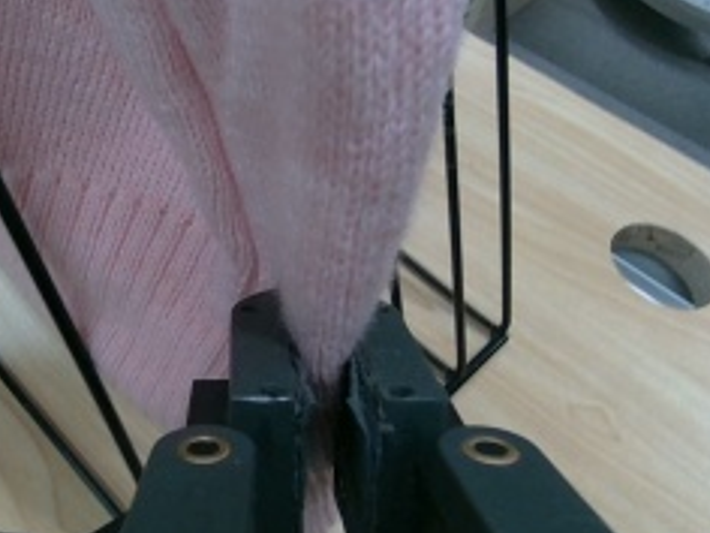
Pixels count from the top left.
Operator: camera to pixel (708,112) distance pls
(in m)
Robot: I'd say 1.519 meters.
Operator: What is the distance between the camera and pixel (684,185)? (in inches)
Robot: The depth is 14.4 inches.
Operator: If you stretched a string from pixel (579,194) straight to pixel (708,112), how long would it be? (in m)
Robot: About 1.363 meters.
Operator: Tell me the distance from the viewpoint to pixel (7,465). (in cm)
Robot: Approximately 19.5 centimeters.
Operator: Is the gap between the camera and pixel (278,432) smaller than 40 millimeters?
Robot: No.
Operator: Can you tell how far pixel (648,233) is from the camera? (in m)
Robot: That's 0.336 meters.
